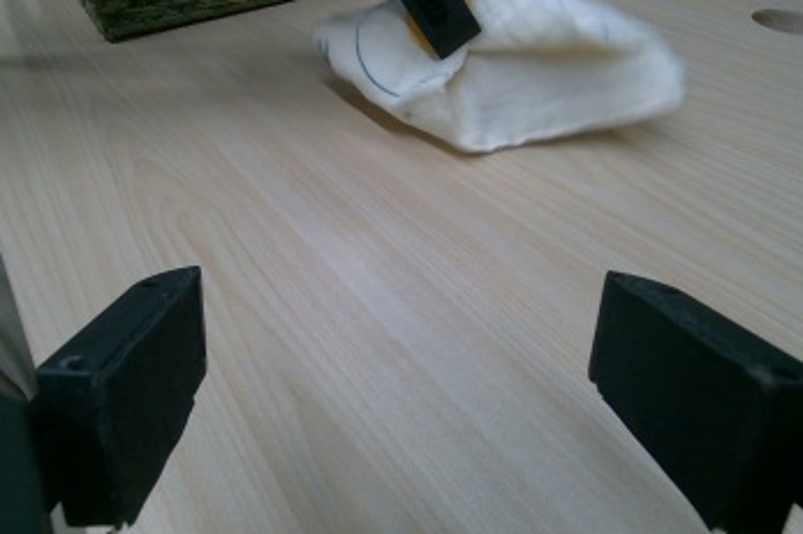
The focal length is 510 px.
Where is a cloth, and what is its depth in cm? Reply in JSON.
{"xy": [540, 84], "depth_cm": 24.9}
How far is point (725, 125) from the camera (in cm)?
26.8
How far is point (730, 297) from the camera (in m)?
0.187
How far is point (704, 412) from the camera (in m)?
0.070
